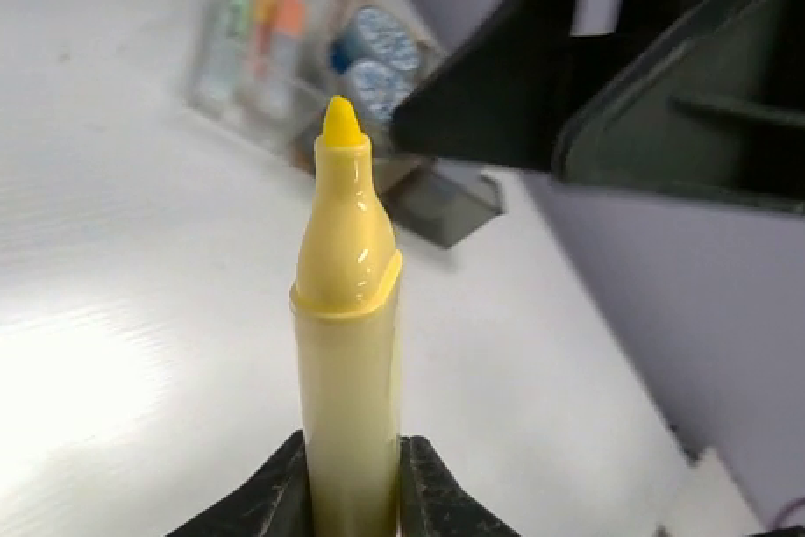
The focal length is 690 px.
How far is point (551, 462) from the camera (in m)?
0.559
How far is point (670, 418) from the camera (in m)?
0.776
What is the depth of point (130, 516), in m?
0.319
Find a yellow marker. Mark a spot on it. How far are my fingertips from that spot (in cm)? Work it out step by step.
Where the fingertips would meet: pixel (360, 446), depth ≈ 14.9 cm
Yellow marker: pixel (349, 265), depth ≈ 8.9 cm
Ahead = object depth − fingertip depth = 8.9 − 14.9 = -6.0 cm
Right of the fingertips ≈ 0.1 cm
Down from the fingertips ≈ -3.0 cm
Distance = √(ahead² + right² + down²) = √((-6.0)² + 0.1² + (-3.0)²) = 6.7 cm
